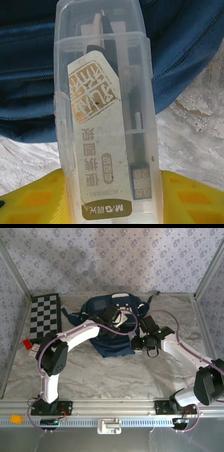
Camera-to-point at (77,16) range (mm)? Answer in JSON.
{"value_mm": 90}

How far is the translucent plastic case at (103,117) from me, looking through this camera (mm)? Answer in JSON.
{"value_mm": 80}

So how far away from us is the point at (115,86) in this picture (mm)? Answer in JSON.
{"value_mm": 81}

